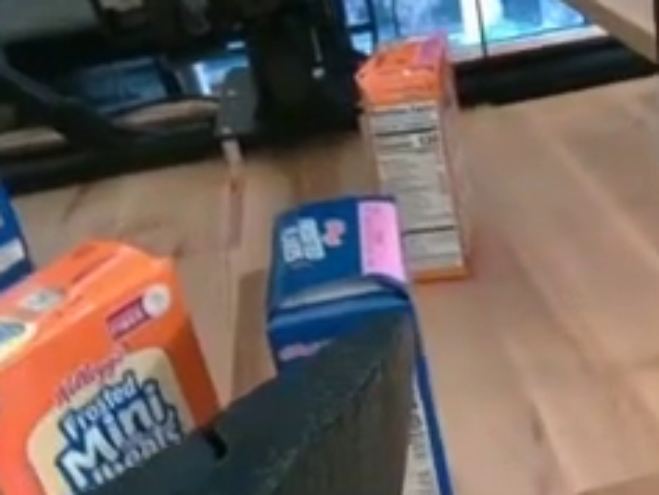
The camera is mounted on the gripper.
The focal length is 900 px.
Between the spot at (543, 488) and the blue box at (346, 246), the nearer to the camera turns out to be the blue box at (346, 246).
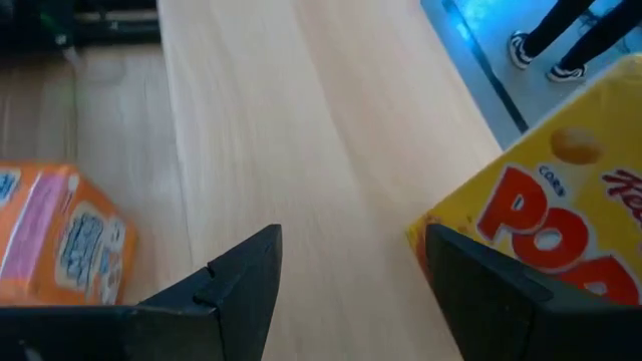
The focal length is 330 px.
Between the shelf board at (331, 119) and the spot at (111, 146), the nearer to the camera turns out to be the shelf board at (331, 119).
